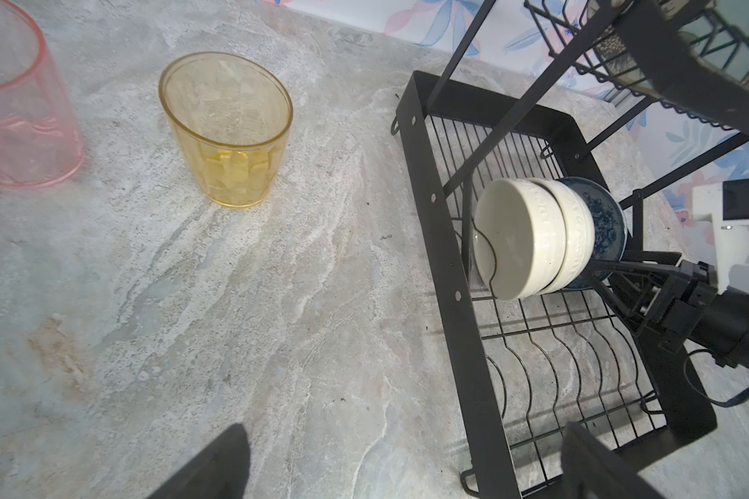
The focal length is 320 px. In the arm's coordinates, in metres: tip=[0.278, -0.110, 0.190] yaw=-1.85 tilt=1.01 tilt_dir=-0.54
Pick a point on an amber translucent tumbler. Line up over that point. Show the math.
Amber translucent tumbler: pixel (225, 158)
Spot straight below the gripper: (311, 443)
Gap right in the picture ≈ -0.092 m
Gap up in the picture ≈ 0.160 m
Picture right, in the arm's axes = (cos(yaw), sin(yaw)) = (cos(-1.85), sin(-1.85)) = (-0.276, -0.961)
Picture up, in the arm's axes = (-sin(yaw), cos(yaw)) = (0.961, -0.276)
Move = gap right * picture right + gap up * picture up = -0.092 * (-0.276, -0.961) + 0.160 * (0.961, -0.276) = (0.179, 0.044) m
Target = tip + move = (0.278, -0.110) + (0.179, 0.044) = (0.457, -0.066) m
Distance to move = sqrt(0.179^2 + 0.044^2) = 0.184 m
Lined up before moving (within 0.02 m)? 0.184 >= 0.02, so no
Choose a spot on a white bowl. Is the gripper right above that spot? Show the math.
White bowl: pixel (518, 223)
Spot straight below the gripper: (311, 443)
Gap right in the picture ≈ 0.159 m
Gap up in the picture ≈ 0.171 m
Picture right, in the arm's axes = (cos(yaw), sin(yaw)) = (cos(-1.85), sin(-1.85)) = (-0.276, -0.961)
Picture up, in the arm's axes = (-sin(yaw), cos(yaw)) = (0.961, -0.276)
Move = gap right * picture right + gap up * picture up = 0.159 * (-0.276, -0.961) + 0.171 * (0.961, -0.276) = (0.120, -0.200) m
Target = tip + move = (0.278, -0.110) + (0.120, -0.200) = (0.398, -0.310) m
Distance to move = sqrt(0.120^2 + (-0.200)^2) = 0.233 m
Lined up (within 0.02 m)? 0.233 >= 0.02, so no
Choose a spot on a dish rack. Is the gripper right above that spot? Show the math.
Dish rack: pixel (550, 363)
Spot straight below the gripper: (311, 443)
Gap right in the picture ≈ 0.255 m
Gap up in the picture ≈ 0.072 m
Picture right, in the arm's axes = (cos(yaw), sin(yaw)) = (cos(-1.85), sin(-1.85)) = (-0.276, -0.961)
Picture up, in the arm's axes = (-sin(yaw), cos(yaw)) = (0.961, -0.276)
Move = gap right * picture right + gap up * picture up = 0.255 * (-0.276, -0.961) + 0.072 * (0.961, -0.276) = (-0.001, -0.265) m
Target = tip + move = (0.278, -0.110) + (-0.001, -0.265) = (0.277, -0.375) m
Distance to move = sqrt((-0.001)^2 + (-0.265)^2) = 0.265 m
Lined up (within 0.02 m)? 0.265 >= 0.02, so no
